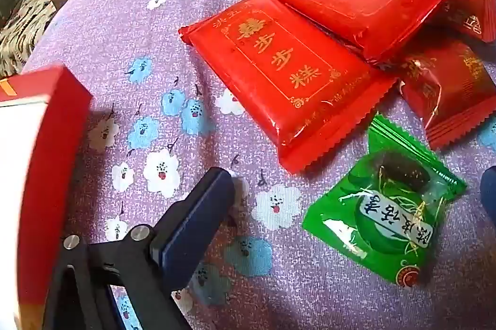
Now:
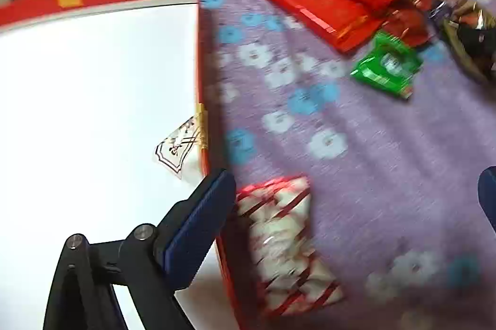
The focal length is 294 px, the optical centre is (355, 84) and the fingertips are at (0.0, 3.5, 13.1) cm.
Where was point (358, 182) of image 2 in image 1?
out of view
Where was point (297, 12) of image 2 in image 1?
[229, 84]
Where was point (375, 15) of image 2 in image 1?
[378, 70]
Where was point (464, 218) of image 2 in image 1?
out of view
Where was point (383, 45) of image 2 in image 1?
[377, 158]
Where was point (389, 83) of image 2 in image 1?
[373, 257]
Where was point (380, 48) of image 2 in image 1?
[366, 167]
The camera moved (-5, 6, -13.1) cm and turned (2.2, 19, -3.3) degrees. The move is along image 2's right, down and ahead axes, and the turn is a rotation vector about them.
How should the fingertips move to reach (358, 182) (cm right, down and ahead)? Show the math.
Same point in image 1: out of view, so can't triangulate
Depth ≈ 16.5 cm
Right of the camera ≈ 0.2 cm
Down from the camera ≈ 5.7 cm
From the fingertips = (right, down, depth) - fingertips = (0.2, 5.7, 16.5) - (0.0, 3.5, 13.1) = (0.2, 2.2, 3.4) cm
If I closed now, would that point be between the fingertips? no
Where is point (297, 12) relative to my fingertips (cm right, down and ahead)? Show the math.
Same point in image 1: (229, 84)
Lens distortion: small
Corrected for the turn = (229, 84) rotated by (-2.2, -19, 3.3) degrees = (88, 84)
Parallax in x = 88 - 297 = -209 px
Pixels from centre = 88 - 355 = -267 px
Depth = (focal length * move right - pixels from centre * move ahead) / parallax = (294 * (-5) - (-267) * (-13.1)) / (-209) = (-1470 - 3497.7) / (-209) = -4967.7 / (-209) = 23.8 cm
Right of the camera ≈ -4.9 cm
Down from the camera ≈ -6.1 cm
From the fingertips = (right, down, depth) - fingertips = (-4.9, -6.1, 23.8) - (0.0, 3.5, 13.1) = (-4.9, -9.6, 10.7) cm
If I closed now, would that point be between the fingertips? no
